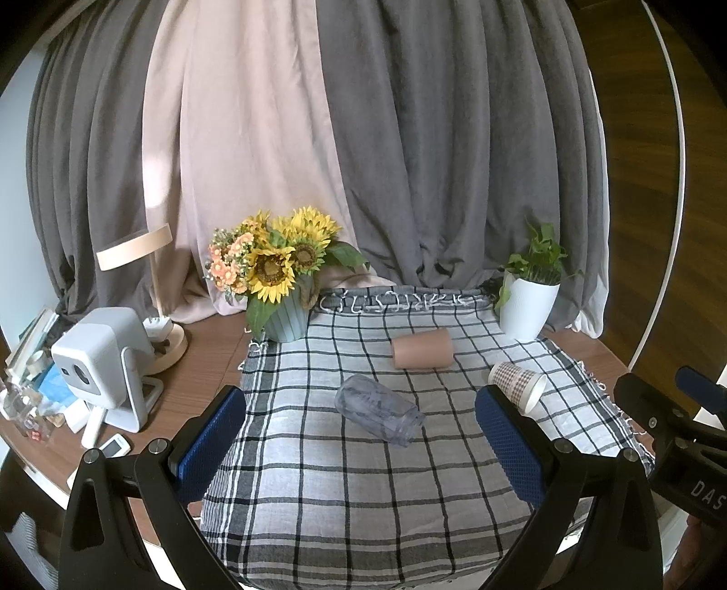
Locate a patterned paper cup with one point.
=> (518, 385)
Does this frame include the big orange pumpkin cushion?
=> Nope
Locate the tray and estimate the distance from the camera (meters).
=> Not in this picture
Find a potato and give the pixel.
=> Not visible
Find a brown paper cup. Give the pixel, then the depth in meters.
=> (422, 348), 0.494 metres
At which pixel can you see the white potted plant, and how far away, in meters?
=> (530, 308), 0.542 metres
